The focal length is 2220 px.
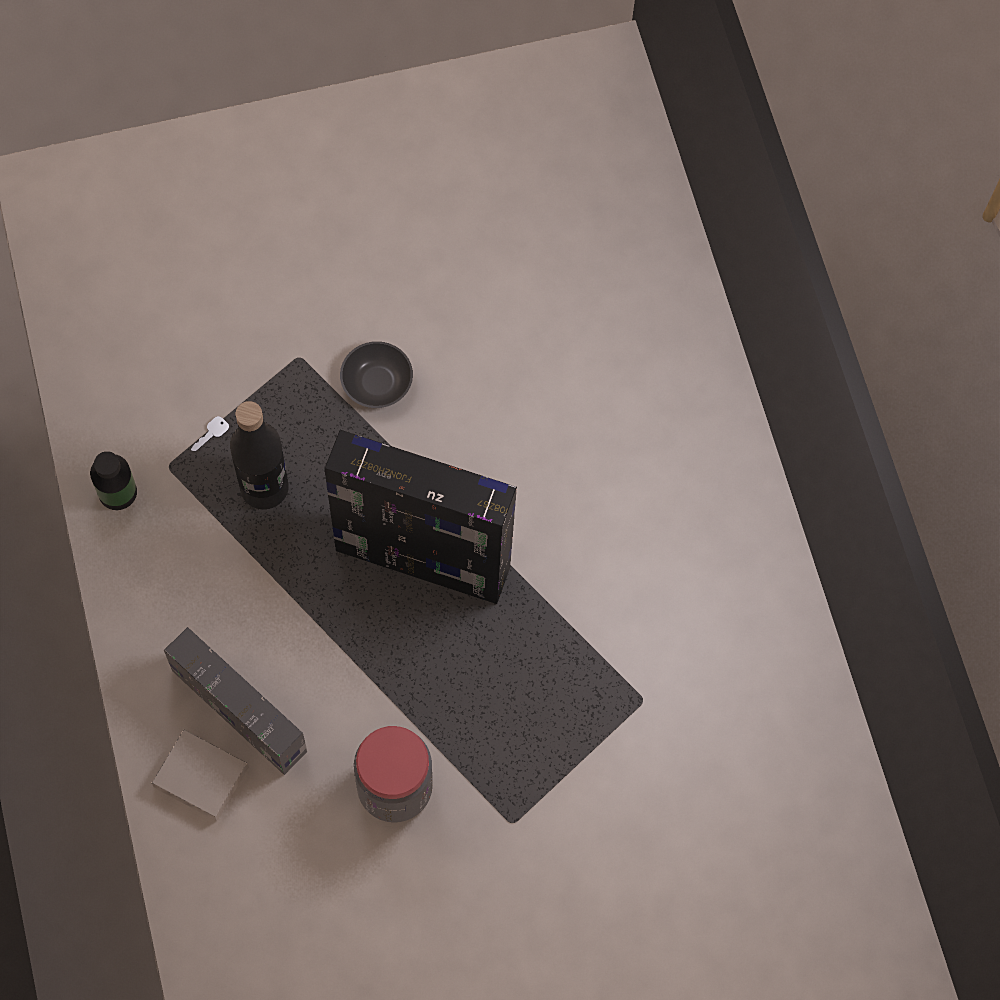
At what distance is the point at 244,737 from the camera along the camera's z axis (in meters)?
2.617

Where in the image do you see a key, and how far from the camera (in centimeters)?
(212, 431), 275.6 centimeters

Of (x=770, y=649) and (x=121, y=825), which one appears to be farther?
(x=121, y=825)

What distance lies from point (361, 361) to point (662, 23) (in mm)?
582

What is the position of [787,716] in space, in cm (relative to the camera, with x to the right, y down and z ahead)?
(34.4, 25.9, 264.7)

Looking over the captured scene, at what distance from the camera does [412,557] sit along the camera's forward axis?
2631 millimetres

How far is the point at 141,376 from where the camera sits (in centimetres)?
278.5

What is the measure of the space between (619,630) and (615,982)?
421 mm

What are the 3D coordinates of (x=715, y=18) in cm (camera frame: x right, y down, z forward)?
(25.1, -56.0, 257.5)

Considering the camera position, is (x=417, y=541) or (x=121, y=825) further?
(x=121, y=825)

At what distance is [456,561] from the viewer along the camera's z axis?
2590 mm

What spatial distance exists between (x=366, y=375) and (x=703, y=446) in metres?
0.432

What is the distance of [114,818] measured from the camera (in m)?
3.288

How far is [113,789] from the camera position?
10.838 feet

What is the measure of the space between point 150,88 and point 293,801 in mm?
1582

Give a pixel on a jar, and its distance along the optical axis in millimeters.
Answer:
[393, 774], 2486 millimeters

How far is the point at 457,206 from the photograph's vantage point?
2.881 m

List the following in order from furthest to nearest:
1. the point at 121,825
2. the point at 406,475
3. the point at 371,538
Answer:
the point at 121,825
the point at 371,538
the point at 406,475

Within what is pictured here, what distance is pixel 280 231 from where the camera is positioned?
286.2 centimetres
